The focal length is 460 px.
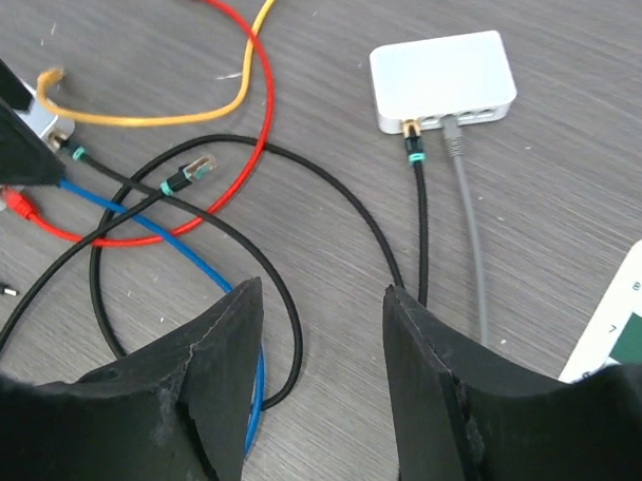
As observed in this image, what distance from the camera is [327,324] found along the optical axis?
33.3cm

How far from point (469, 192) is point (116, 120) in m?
0.295

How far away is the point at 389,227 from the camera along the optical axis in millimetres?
349

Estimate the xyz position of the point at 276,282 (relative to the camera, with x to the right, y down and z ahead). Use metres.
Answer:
(-0.031, 0.029, 0.314)

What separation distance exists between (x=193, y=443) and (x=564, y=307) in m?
0.312

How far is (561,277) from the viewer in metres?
0.326

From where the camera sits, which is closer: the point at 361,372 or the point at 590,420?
the point at 590,420

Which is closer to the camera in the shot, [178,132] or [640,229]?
[640,229]

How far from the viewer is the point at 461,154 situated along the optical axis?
344mm

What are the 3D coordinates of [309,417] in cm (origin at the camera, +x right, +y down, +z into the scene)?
(-0.8, 12.3, 31.6)

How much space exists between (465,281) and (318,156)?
150mm

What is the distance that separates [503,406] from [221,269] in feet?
1.052

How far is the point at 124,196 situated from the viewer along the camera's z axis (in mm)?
376

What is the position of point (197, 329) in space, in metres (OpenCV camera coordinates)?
(-0.027, 0.020, 0.101)

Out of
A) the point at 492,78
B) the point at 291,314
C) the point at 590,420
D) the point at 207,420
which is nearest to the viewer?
the point at 590,420

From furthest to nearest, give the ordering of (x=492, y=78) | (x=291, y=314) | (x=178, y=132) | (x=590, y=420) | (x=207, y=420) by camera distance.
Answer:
(x=178, y=132) > (x=492, y=78) > (x=291, y=314) > (x=207, y=420) > (x=590, y=420)

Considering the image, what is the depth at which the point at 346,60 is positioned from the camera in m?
0.394

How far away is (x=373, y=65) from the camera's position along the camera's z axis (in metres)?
0.365

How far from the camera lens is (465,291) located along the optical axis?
330 mm

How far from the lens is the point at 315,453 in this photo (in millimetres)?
310

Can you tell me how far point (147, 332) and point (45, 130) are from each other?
190 mm

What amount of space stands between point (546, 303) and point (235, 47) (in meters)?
0.333

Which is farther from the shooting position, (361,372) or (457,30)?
(457,30)
